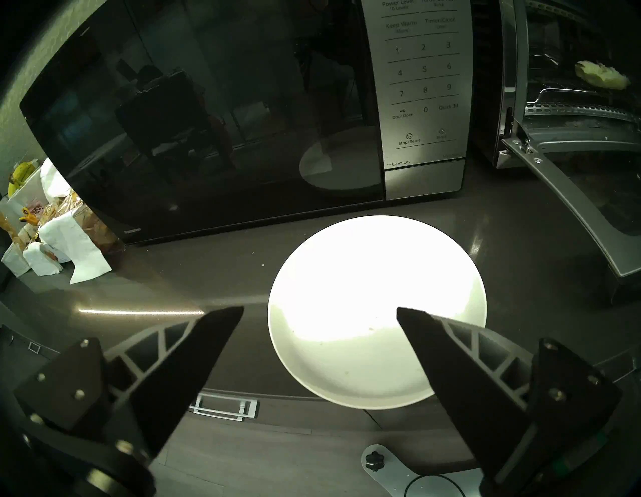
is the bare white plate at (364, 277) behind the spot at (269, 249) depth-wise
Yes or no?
No
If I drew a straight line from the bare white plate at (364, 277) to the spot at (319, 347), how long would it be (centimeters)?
They're about 7.9 cm apart.
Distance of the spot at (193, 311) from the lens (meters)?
It's roughly 0.270 m from the lens.
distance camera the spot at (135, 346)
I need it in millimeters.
That's 73 mm.
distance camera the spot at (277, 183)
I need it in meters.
The spot at (277, 183) sits about 0.277 m away.
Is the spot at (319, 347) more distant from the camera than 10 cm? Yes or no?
Yes
